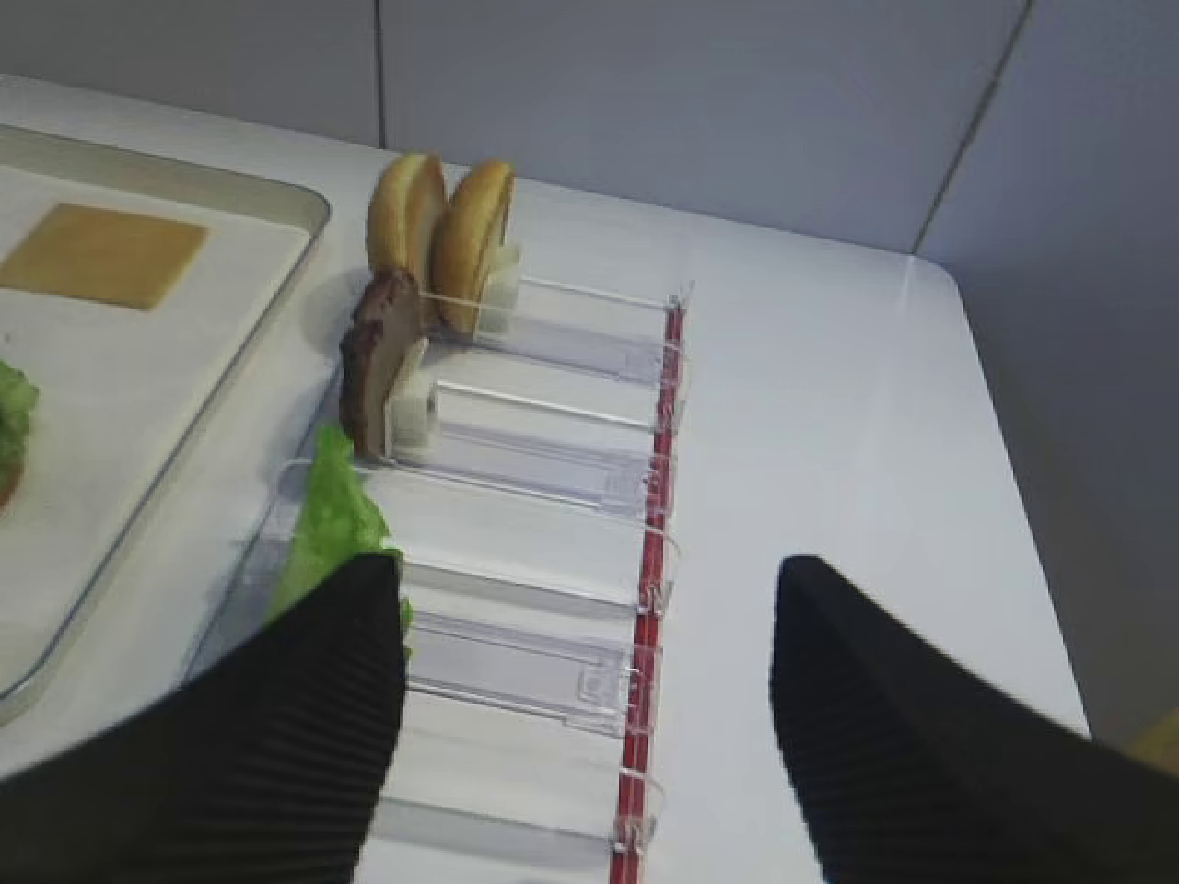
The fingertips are 9.7 in off the table.
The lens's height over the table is 13.7 in.
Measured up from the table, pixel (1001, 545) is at 0.0 in.
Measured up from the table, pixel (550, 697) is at 0.0 in.
